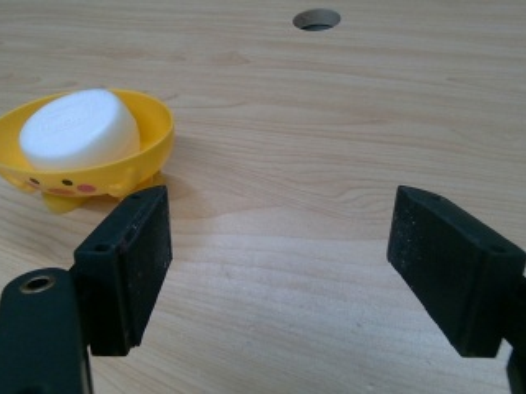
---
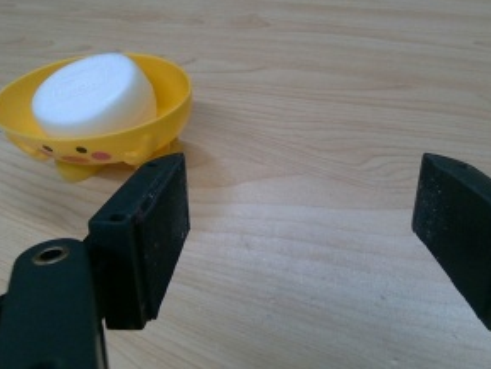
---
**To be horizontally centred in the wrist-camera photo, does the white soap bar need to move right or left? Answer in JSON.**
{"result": "right"}

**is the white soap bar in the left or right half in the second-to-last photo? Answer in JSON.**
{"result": "left"}

